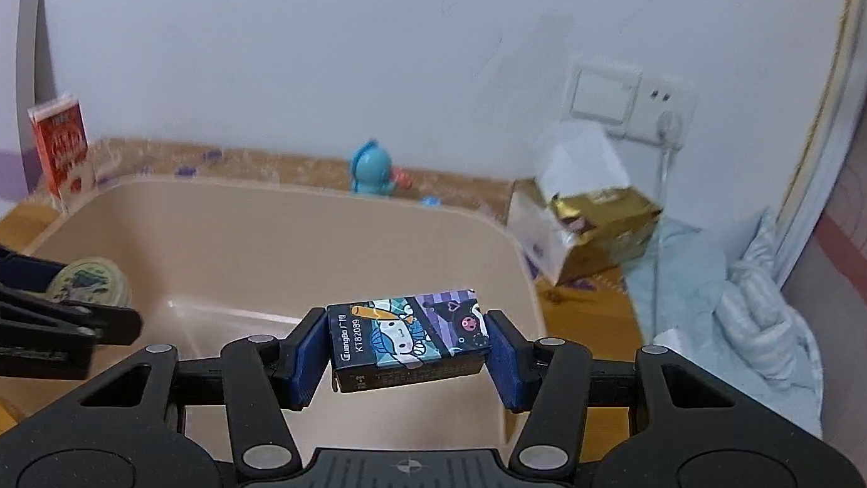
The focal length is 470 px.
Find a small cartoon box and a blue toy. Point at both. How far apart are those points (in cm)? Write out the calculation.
Small cartoon box: at (414, 339), depth ~ 12.4 cm
Blue toy: at (372, 164), depth ~ 48.3 cm
Gap across the image ~ 9.3 cm
Depth gap = 48.3 - 12.4 = 35.9 cm
Total distance = sqrt(gap across the image**2 + depth gap**2) = sqrt(9.3**2 + 35.9**2) = 37.1 cm
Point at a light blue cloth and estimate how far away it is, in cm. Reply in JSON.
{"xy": [741, 334], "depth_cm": 41.4}
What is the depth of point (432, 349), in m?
0.12
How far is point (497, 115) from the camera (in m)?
0.55
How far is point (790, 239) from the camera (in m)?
0.53
